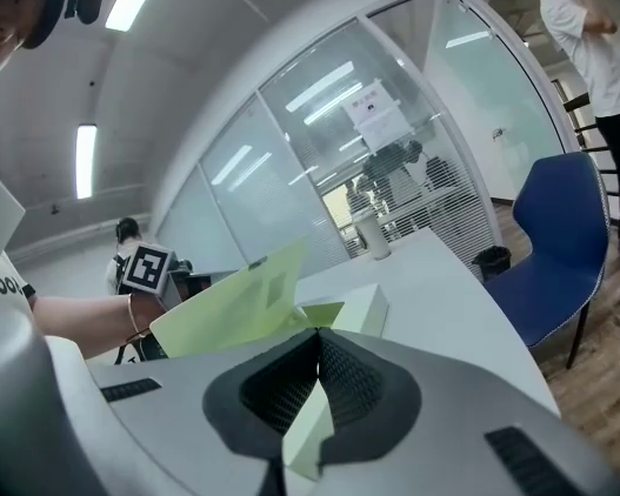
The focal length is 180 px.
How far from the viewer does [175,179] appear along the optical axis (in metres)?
2.081

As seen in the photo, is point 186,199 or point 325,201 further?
point 186,199

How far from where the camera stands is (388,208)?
117.1cm

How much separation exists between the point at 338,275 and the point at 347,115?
3.677ft

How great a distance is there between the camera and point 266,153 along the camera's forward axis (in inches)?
55.76

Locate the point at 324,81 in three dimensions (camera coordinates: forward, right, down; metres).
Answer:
(1.036, 0.094, -1.256)

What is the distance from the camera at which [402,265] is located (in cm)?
48.2

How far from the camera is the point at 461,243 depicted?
1.028 metres

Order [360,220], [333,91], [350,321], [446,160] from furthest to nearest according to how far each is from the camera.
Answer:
[333,91], [446,160], [360,220], [350,321]

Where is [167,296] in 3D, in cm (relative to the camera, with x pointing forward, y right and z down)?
(20.5, -19.5, 6.8)

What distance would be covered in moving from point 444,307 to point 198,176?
96.28 inches

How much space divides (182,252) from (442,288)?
3.169 metres

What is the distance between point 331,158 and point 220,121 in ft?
4.311

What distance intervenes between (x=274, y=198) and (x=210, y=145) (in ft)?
3.477

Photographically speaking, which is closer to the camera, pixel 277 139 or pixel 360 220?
pixel 360 220

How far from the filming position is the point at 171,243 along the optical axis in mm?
2627

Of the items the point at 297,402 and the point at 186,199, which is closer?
the point at 297,402

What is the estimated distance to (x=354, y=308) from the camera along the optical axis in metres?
0.297

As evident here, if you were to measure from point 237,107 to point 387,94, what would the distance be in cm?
135.9

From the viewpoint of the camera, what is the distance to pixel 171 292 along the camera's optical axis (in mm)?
208

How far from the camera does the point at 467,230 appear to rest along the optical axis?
986 millimetres

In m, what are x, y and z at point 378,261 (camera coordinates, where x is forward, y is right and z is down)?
(0.621, 0.248, 0.050)

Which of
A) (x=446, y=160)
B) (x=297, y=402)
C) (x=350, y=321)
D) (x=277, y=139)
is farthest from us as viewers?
(x=277, y=139)
